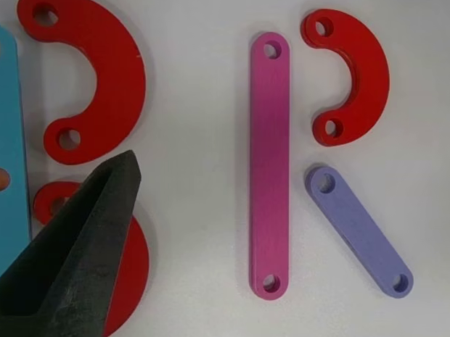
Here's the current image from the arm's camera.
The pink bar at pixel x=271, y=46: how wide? In reality, the pink bar at pixel x=271, y=46 is 1.9 cm wide.
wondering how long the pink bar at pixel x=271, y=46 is In the real world, the longest dimension of the pink bar at pixel x=271, y=46 is about 12.9 cm.
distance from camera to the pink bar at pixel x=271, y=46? The pink bar at pixel x=271, y=46 is at a depth of 23.0 cm.
